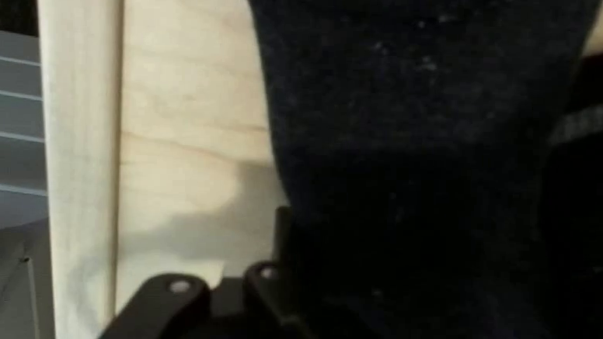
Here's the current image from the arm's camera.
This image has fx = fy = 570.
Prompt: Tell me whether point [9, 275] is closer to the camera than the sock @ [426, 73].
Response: No

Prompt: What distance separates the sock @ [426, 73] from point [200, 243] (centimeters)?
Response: 9.8 cm

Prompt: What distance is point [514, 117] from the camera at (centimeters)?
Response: 12.8 cm

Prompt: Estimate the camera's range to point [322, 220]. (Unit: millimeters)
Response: 143 mm

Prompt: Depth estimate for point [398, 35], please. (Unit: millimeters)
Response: 118 mm

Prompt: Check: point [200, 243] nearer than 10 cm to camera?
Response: No

